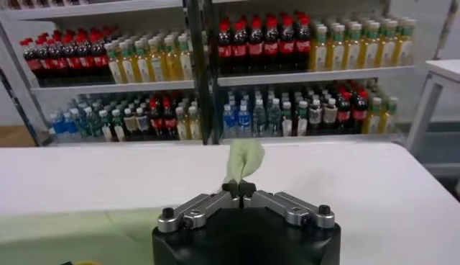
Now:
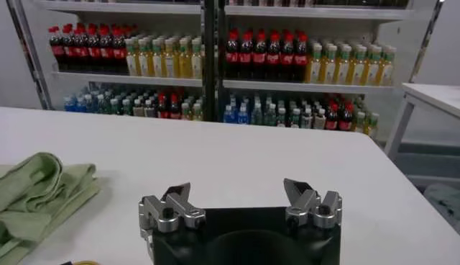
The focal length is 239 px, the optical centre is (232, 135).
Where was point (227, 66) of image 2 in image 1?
[221, 62]
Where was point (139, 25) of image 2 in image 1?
[120, 26]
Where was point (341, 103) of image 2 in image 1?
[353, 89]
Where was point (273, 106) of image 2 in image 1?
[276, 101]
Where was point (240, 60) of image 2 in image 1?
[234, 53]
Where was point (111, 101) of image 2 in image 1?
[100, 113]
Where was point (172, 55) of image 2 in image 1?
[159, 56]
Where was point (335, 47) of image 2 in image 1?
[342, 27]
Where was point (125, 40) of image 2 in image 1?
[105, 45]
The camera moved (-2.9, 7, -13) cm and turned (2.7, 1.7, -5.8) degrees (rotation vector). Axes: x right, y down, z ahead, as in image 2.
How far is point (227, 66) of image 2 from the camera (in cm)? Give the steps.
Same point in image 1: (221, 62)
Lens distortion: small
With the camera's turn undone = (221, 62) rotated by (-2.7, -1.7, 5.8) degrees = (221, 73)
Shift in y = 73 - 66 = 7 px, too small to triangulate
Estimated depth ≈ 127.4 cm
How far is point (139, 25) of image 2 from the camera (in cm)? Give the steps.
Same point in image 1: (120, 26)
Lens distortion: small
With the camera's turn undone = (120, 26) rotated by (-2.7, -1.7, 5.8) degrees = (125, 27)
Shift in x = 125 - 139 = -14 px
Pixels from centre = 125 - 232 = -107 px
Depth = (focal length * move right - pixels from centre * move ahead) / shift = (239 * (-2.9) - (-107) * (-13)) / (-14) = (-693.1 - 1391) / (-14) = -2084.1 / (-14) = 148.9 cm
